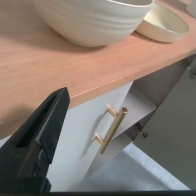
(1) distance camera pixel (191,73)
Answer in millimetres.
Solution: Around 561 mm.
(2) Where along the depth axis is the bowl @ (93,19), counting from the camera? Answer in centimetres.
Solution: Roughly 18.8 cm from the viewpoint.
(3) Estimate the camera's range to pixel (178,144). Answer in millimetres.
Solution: Its depth is about 713 mm.
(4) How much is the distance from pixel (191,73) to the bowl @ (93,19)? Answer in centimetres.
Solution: 49.1 cm or so.
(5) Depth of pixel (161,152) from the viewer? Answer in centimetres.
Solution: Its depth is about 79.3 cm.
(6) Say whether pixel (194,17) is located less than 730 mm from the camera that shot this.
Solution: yes
